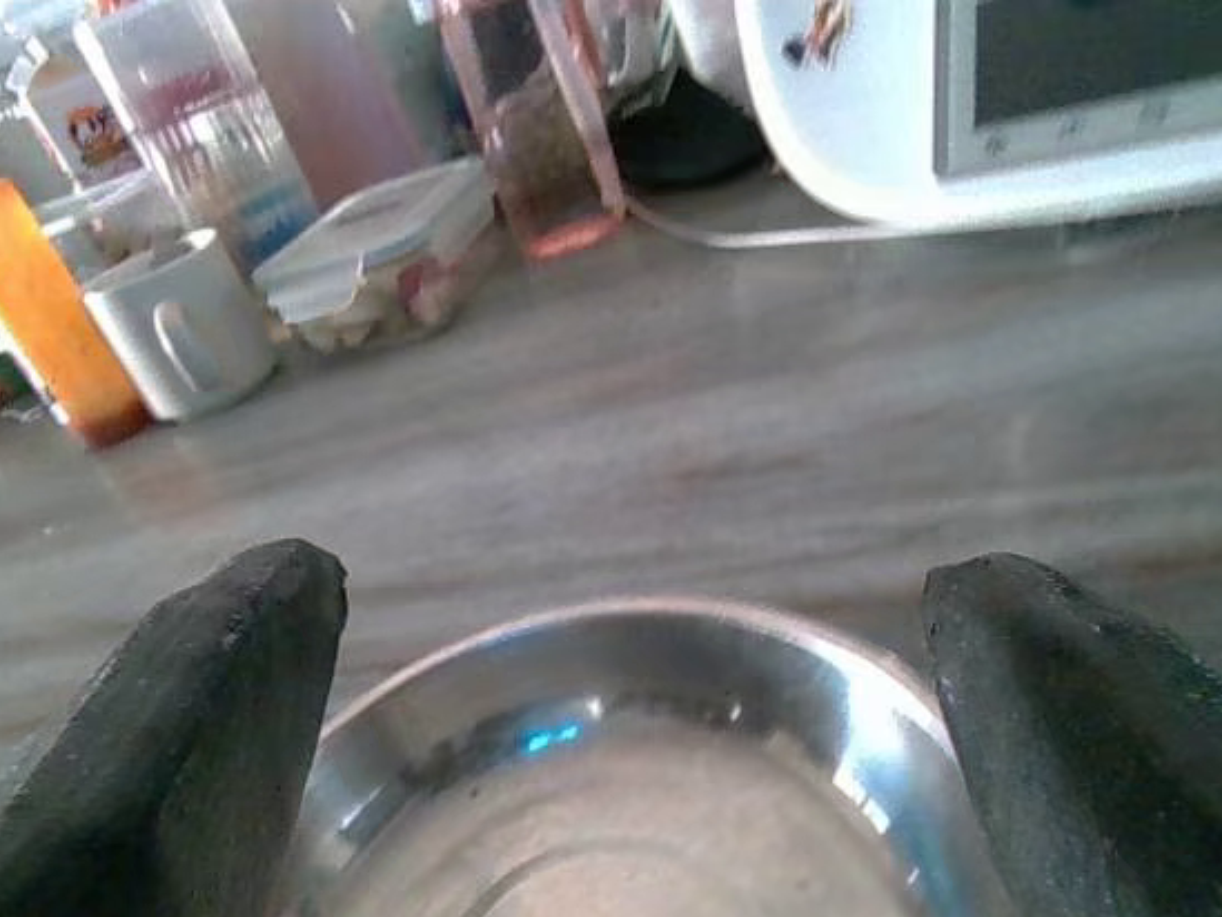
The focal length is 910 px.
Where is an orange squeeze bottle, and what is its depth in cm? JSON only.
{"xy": [25, 290], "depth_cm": 49.8}
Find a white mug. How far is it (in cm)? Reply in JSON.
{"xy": [192, 330], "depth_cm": 49.5}
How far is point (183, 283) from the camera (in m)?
0.488
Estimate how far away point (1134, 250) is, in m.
0.325
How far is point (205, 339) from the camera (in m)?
0.500
